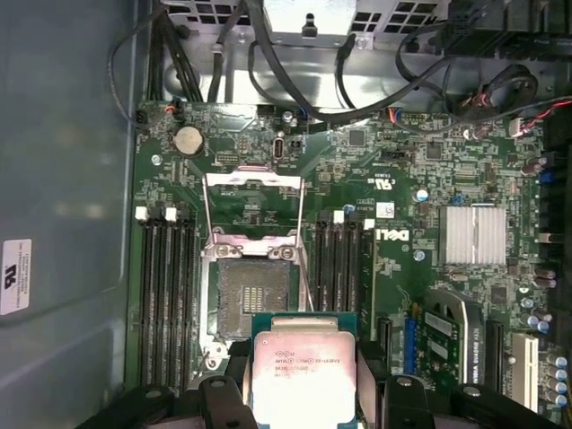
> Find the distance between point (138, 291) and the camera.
25.6 centimetres.
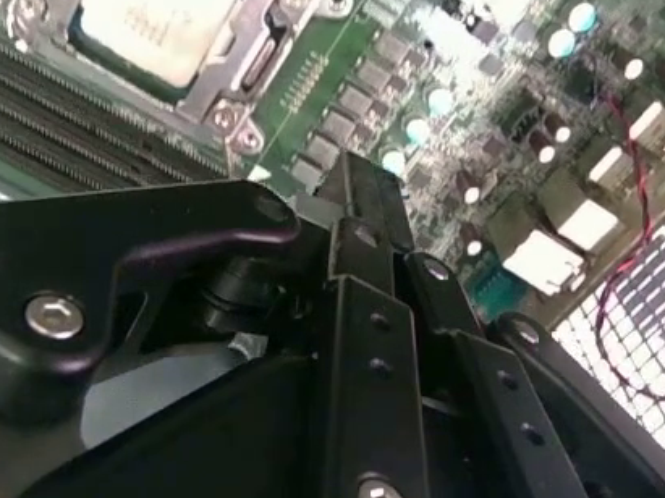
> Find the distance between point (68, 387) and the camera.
6.8 centimetres.
